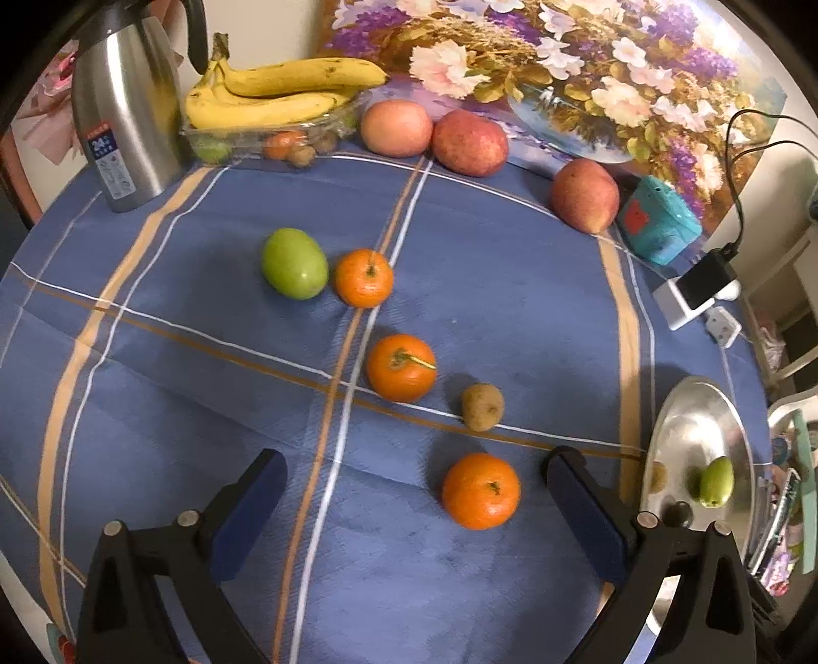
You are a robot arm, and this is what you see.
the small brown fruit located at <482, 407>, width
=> 2.5 centimetres
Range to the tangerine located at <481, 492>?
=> 13.6 centimetres
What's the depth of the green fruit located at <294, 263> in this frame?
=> 17.0 centimetres
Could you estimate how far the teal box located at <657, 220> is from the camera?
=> 24.6 centimetres
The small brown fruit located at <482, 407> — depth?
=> 16.5 centimetres
